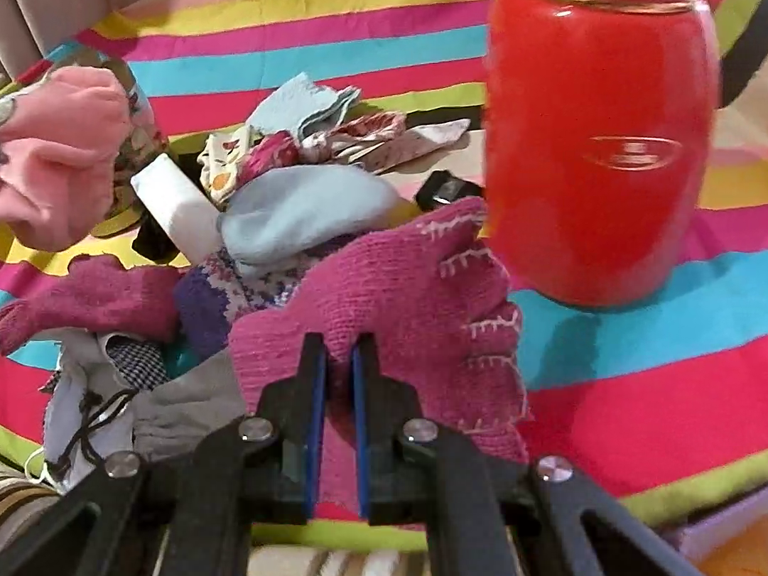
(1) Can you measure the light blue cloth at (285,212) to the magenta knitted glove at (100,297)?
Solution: Measured in 3D, the distance from the light blue cloth at (285,212) to the magenta knitted glove at (100,297) is 5.6 inches.
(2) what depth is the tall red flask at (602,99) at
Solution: The z-distance from the camera to the tall red flask at (602,99) is 5.6 inches.
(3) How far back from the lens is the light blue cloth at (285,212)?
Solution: The camera sees the light blue cloth at (285,212) at a depth of 10.6 inches.
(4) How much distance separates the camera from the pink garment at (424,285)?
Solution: Measured from the camera, the pink garment at (424,285) is 5.1 inches away.
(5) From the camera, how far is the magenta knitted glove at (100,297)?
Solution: The photo places the magenta knitted glove at (100,297) at a depth of 10.4 inches.
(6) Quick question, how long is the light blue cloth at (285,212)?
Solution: Taking its longest dimension, the light blue cloth at (285,212) measures about 4.4 inches.
